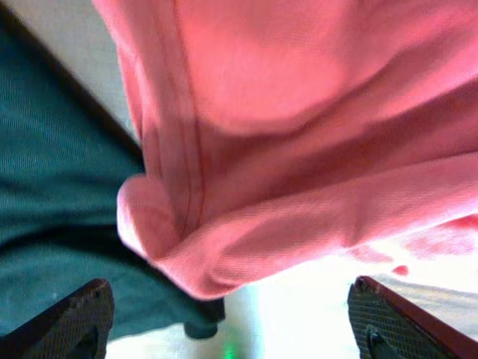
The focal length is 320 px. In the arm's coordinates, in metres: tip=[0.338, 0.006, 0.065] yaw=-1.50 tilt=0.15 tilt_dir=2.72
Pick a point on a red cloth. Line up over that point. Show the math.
Red cloth: at (341, 118)
Spot straight below the gripper: (240, 171)
Gap right in the picture ≈ 0.042 m
Gap up in the picture ≈ 0.027 m
Picture right, in the arm's axes = (cos(yaw), sin(yaw)) = (cos(-1.50), sin(-1.50)) = (0.071, -0.997)
Picture up, in the arm's axes = (-sin(yaw), cos(yaw)) = (0.997, 0.071)
Move = gap right × picture right + gap up × picture up = 0.042 × (0.071, -0.997) + 0.027 × (0.997, 0.071) = (0.030, -0.040) m
Target = tip + move = (0.338, 0.006) + (0.030, -0.040) = (0.368, -0.034) m
Distance to move = √(0.030² + (-0.040)²) = 0.050 m
Already lined up (within 0.02 m)? 0.050 ≥ 0.02, so no
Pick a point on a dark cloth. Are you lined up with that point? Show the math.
Dark cloth: at (22, 168)
Spot straight below the gripper: (240, 171)
Gap right in the picture ≈ -0.113 m
Gap up in the picture ≈ -0.007 m
Picture right, in the arm's axes = (cos(yaw), sin(yaw)) = (cos(-1.50), sin(-1.50)) = (0.071, -0.997)
Picture up, in the arm's axes = (-sin(yaw), cos(yaw)) = (0.997, 0.071)
Move = gap right × picture right + gap up × picture up = -0.113 × (0.071, -0.997) + (-0.007) × (0.997, 0.071) = (-0.015, 0.112) m
Target = tip + move = (0.338, 0.006) + (-0.015, 0.112) = (0.323, 0.118) m
Distance to move = √((-0.015)² + 0.112²) = 0.113 m
Lined up (within 0.02 m)? 0.113 ≥ 0.02, so no
